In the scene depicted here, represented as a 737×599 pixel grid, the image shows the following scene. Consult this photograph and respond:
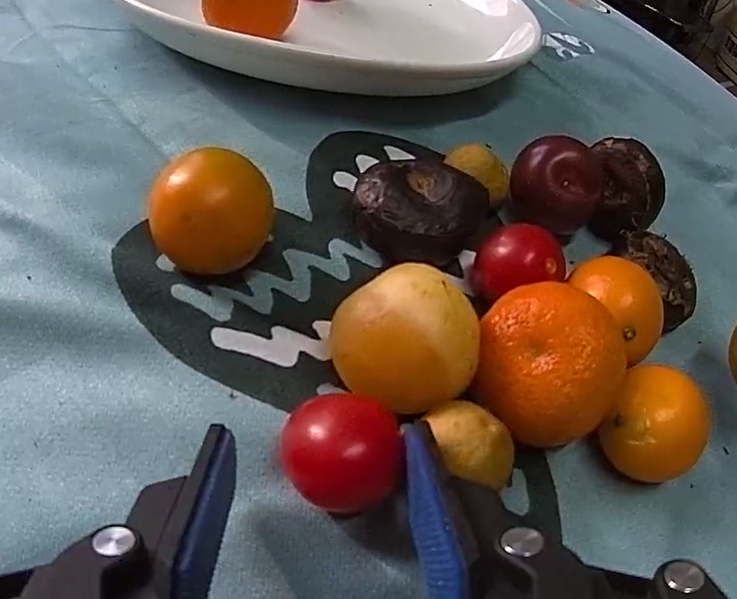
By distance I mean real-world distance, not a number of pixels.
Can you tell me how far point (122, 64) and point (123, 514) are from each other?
20.7cm

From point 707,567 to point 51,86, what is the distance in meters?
0.32

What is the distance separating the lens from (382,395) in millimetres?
134

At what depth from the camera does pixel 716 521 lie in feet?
0.49

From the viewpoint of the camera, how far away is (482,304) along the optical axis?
184mm

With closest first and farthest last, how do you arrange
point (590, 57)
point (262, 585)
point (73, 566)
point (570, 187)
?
point (73, 566) < point (262, 585) < point (570, 187) < point (590, 57)

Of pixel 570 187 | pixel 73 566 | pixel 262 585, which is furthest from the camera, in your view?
pixel 570 187

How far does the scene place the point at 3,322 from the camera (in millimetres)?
136

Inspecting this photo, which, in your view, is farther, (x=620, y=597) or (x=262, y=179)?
(x=262, y=179)

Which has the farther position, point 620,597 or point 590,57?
point 590,57

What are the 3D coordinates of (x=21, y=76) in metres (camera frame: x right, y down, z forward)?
(-0.159, -0.105, 0.206)

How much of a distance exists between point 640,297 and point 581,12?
0.37 m

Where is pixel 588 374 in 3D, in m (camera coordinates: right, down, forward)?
(0.058, 0.020, 0.137)

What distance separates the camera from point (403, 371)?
13.2 centimetres

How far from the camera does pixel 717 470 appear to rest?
164 mm

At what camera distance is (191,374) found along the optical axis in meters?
0.15

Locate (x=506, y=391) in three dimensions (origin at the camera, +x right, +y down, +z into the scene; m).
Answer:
(0.036, 0.024, 0.138)

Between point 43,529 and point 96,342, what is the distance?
56mm

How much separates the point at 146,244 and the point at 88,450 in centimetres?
7.0

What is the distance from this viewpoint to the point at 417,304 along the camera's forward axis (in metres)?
0.14

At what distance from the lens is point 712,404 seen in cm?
18.2

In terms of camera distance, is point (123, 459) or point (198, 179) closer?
point (123, 459)
